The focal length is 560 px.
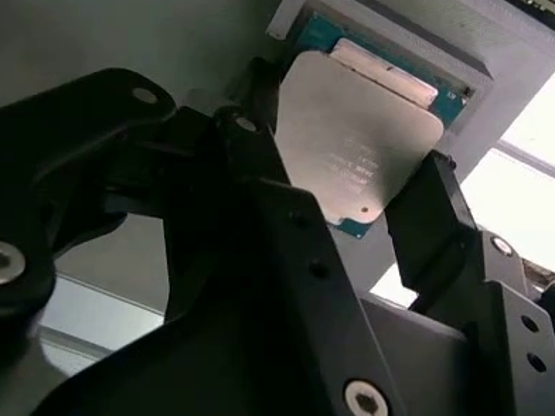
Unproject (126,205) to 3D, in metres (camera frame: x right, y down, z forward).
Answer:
(-0.028, -0.001, 0.107)

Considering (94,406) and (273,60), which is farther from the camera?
(273,60)

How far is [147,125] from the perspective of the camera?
0.103 m

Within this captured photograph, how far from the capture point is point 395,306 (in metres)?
0.095

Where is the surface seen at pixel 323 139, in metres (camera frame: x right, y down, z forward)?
(0.012, -0.018, 0.146)

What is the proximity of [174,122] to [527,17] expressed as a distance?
79 millimetres

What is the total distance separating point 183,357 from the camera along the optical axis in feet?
0.232

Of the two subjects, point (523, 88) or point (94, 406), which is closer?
point (94, 406)

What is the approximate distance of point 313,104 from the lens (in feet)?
0.458

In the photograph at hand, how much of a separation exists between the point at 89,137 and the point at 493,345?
7.2cm

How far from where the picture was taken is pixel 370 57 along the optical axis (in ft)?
0.432

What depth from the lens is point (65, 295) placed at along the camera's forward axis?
0.720 feet

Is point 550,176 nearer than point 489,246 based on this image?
No

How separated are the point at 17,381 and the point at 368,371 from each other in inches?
1.57

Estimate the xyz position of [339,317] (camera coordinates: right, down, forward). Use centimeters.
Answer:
(0.8, 1.4, 7.5)

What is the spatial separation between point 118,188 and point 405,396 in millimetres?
62

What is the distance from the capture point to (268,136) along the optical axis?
4.44 inches

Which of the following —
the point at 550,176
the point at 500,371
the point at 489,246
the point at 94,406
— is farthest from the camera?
the point at 550,176

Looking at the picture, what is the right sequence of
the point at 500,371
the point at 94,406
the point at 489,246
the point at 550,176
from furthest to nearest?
the point at 550,176, the point at 489,246, the point at 500,371, the point at 94,406

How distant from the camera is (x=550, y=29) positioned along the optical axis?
4.62 inches

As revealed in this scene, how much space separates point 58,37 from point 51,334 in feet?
0.435

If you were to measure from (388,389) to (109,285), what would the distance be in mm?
157

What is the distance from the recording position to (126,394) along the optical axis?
6.4 centimetres
